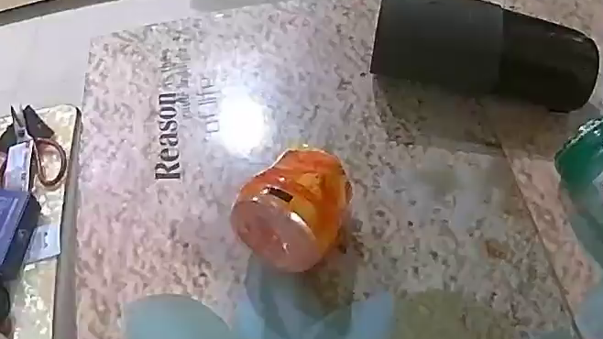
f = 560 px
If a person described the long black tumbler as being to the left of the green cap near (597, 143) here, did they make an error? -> no
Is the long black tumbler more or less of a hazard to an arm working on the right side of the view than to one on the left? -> more
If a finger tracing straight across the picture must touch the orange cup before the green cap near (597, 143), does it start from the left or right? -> left
